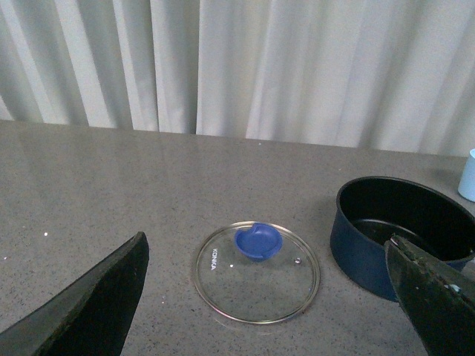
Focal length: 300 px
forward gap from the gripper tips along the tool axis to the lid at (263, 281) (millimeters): 190
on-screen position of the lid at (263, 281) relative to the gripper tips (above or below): below
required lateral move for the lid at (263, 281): right
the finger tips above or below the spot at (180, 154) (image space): below
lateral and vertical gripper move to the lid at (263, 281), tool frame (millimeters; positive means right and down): 25, 233
